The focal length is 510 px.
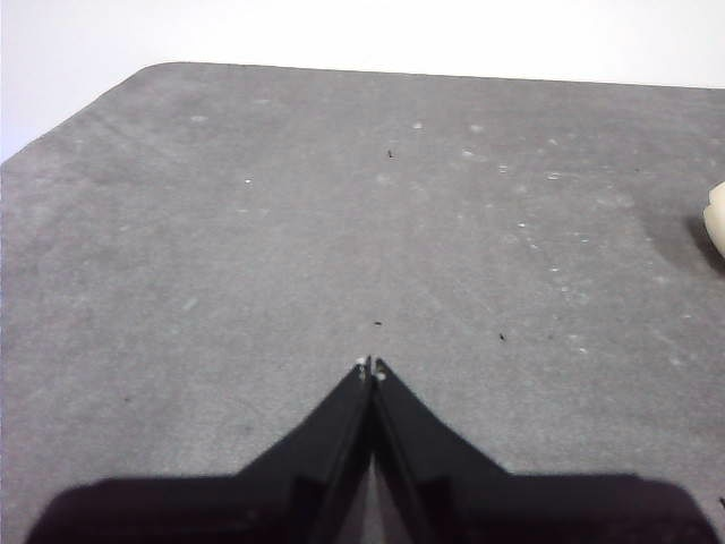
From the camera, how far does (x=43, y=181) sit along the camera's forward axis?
0.41 metres

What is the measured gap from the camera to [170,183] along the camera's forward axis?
1.380 feet

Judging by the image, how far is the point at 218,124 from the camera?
52.8 centimetres

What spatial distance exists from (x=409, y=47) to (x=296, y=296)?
48.3 centimetres

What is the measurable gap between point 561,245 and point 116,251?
306 millimetres

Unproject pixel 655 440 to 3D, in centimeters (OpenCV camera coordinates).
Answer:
(13.1, 7.8, 23.9)

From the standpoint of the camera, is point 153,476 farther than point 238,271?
No

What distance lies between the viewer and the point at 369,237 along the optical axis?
1.208ft

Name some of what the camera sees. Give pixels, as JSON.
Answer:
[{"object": "sponge", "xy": [716, 215]}]

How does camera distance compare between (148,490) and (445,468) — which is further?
(445,468)

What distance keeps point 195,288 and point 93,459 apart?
118mm

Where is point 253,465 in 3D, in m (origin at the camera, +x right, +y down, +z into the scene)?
(-0.019, 0.031, 0.084)

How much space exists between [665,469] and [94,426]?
0.26m

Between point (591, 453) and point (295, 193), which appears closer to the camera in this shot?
point (591, 453)

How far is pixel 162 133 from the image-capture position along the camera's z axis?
19.76 inches

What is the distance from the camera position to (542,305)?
315 mm

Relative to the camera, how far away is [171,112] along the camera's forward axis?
1.801 feet

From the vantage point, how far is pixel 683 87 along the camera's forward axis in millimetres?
688
